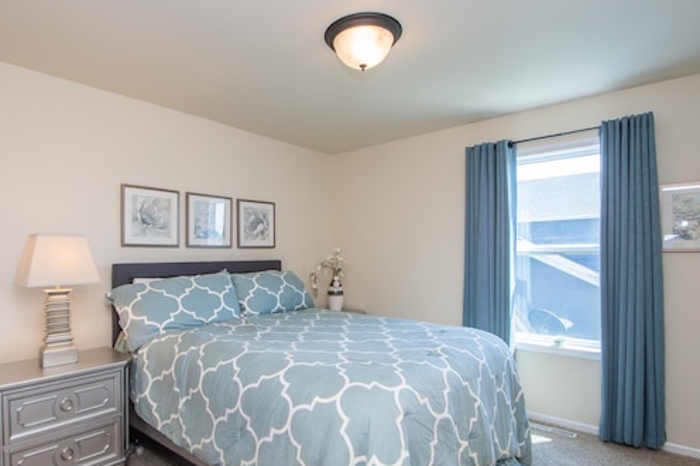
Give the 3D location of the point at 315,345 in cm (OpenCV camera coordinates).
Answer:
(-19, 59, 214)

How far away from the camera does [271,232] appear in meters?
3.91

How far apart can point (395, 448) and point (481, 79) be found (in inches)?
92.1

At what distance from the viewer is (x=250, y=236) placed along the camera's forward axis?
146 inches

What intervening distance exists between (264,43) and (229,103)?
95 cm

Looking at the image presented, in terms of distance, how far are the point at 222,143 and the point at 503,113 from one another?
7.66 ft

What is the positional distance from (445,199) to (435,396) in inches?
94.1

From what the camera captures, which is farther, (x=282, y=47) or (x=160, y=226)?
(x=160, y=226)

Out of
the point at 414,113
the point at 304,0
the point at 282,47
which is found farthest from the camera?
the point at 414,113

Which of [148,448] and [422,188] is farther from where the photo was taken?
[422,188]

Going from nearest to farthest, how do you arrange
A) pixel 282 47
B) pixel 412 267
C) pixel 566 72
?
pixel 282 47, pixel 566 72, pixel 412 267

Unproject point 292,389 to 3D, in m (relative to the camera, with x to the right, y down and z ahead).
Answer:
(-0.24, 0.64, 1.65)

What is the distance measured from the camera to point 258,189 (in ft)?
12.6

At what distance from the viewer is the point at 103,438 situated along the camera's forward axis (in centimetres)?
208

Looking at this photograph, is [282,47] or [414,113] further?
[414,113]

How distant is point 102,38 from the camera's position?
82.5 inches

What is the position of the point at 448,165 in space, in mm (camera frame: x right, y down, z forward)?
(861, -594, 3825)

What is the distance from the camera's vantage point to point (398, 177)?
413 centimetres

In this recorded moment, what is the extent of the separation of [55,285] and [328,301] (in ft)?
8.43

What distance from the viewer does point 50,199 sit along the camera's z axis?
242cm

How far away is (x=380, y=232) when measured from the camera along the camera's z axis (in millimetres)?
4253

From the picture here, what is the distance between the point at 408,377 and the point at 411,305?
7.78ft

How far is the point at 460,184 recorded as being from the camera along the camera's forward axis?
3740 mm
